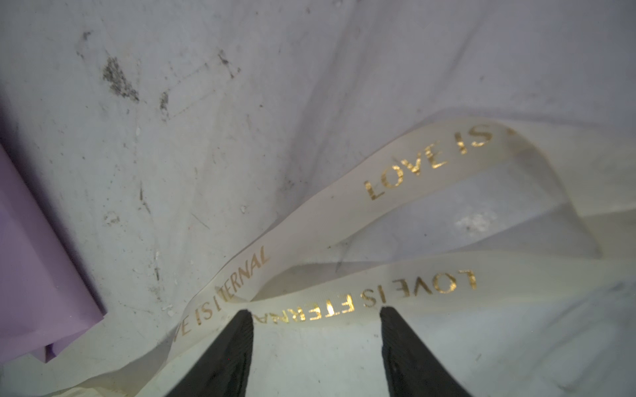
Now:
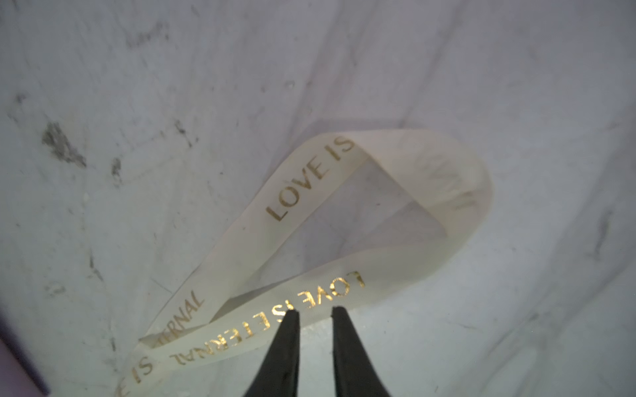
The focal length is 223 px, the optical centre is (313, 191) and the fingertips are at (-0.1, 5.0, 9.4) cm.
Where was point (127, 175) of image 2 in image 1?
[173, 109]
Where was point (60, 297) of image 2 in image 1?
[116, 226]
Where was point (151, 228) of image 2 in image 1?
[192, 163]
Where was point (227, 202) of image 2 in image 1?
[264, 137]
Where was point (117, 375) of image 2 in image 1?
[161, 304]
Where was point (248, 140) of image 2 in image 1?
[290, 69]
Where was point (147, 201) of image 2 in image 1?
[190, 136]
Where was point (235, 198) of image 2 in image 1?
[273, 132]
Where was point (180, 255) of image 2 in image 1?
[219, 192]
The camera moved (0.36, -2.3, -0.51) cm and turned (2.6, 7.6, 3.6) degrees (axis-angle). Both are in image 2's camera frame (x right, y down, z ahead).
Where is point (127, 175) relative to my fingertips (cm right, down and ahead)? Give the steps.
In image 1: (173, 109)
Lens distortion: small, but non-square pixels can throw off triangulation
Estimated depth ~ 11.5 cm
Right of the camera = (x - centre x) * depth / focal length = (127 - 313) * 11.5 / 223 = -9.6 cm
Down from the camera = (y - centre y) * depth / focal length = (175 - 191) * 11.5 / 223 = -0.8 cm
Offset = (right, down, depth) - fingertips = (-9.6, -0.8, 11.5) - (-0.1, 5.0, 9.4) = (-9.5, -5.8, 2.1) cm
Between the fingers? no
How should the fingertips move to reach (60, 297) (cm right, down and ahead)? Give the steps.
In image 1: (116, 226)
Lens distortion: small, but non-square pixels can throw off triangulation
Estimated depth ~ 13.5 cm
Right of the camera ~ -15.3 cm
Down from the camera ~ 6.0 cm
Offset = (right, down, depth) - fingertips = (-15.3, 6.0, 13.5) - (-0.1, 5.0, 9.4) = (-15.2, 1.0, 4.1) cm
Between the fingers? no
